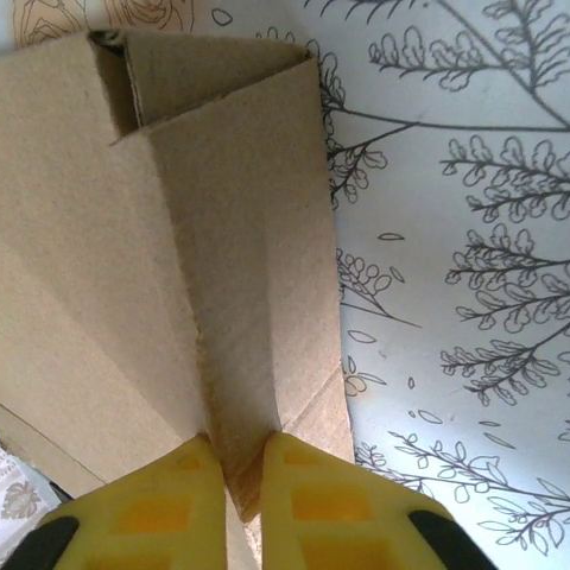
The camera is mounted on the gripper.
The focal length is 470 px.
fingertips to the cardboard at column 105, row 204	2 cm to the left, then 5 cm up, then 0 cm back
